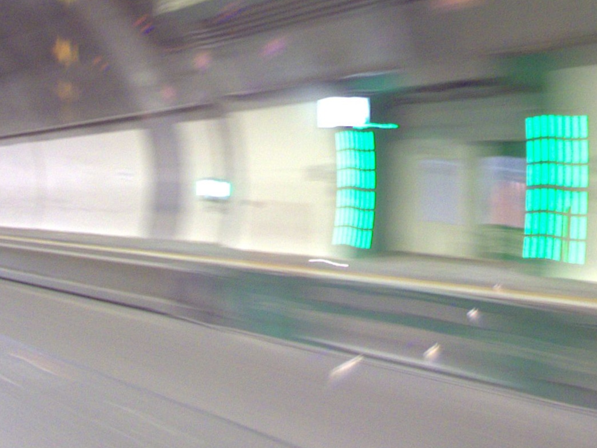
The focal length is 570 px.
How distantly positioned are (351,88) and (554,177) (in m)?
3.73

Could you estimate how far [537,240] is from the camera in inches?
391

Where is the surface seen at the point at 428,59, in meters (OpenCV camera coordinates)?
(2.09, -2.58, 9.15)

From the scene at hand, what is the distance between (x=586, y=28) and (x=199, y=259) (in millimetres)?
7681

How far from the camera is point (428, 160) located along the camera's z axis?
36.2 feet

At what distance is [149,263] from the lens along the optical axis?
434 inches

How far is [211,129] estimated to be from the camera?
44.6 feet

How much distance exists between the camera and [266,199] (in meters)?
12.2

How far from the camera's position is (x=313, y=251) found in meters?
11.2

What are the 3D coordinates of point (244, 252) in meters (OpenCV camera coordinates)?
(-1.14, 0.57, 11.85)

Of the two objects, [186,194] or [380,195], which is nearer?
[380,195]

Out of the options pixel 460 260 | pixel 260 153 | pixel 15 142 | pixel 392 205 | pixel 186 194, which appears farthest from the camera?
pixel 15 142

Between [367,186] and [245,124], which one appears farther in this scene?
[245,124]

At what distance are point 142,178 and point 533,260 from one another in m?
10.3

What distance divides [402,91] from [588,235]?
4.37 meters

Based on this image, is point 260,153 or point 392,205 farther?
point 260,153

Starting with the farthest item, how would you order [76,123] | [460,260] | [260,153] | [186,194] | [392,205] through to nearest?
[76,123] > [186,194] > [260,153] > [392,205] > [460,260]

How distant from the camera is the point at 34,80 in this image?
1686cm

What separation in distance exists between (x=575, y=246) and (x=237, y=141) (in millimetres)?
7045

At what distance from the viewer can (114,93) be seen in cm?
1514

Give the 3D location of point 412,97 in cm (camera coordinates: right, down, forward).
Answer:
(218, -236, 1095)

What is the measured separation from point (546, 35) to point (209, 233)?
28.0ft

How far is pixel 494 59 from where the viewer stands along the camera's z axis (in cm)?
863
